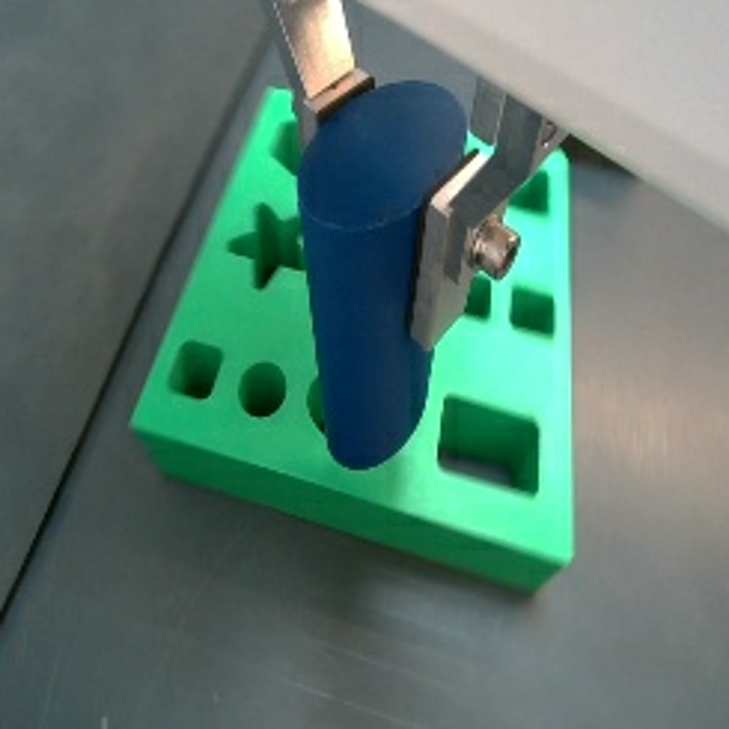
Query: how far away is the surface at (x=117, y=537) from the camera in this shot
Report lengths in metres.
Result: 0.270 metres.
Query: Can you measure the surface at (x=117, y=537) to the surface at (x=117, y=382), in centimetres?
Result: 8.2 centimetres.
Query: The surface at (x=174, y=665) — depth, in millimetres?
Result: 244 millimetres.
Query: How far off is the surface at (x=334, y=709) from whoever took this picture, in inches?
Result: 9.5 inches.
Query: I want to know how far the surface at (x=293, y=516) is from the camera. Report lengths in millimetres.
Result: 280 millimetres.
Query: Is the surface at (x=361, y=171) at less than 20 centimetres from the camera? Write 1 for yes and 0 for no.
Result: 1
